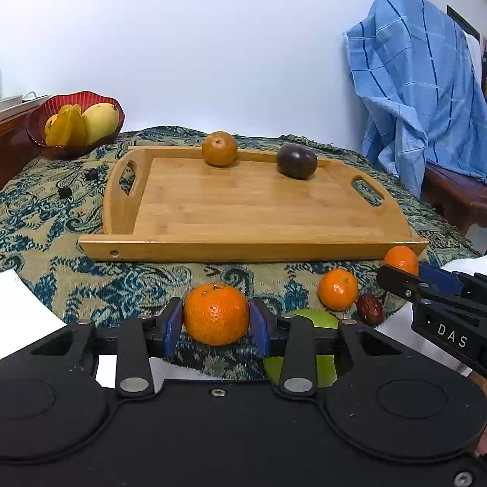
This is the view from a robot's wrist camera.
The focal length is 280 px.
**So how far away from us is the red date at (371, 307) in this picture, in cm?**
21.2 centimeters

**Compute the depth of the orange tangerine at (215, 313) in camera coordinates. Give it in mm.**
136 millimeters

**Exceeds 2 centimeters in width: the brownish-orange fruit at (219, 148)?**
Yes

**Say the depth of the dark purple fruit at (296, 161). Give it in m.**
0.398 meters

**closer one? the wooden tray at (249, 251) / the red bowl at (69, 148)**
The wooden tray

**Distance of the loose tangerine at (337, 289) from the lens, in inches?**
8.5 inches

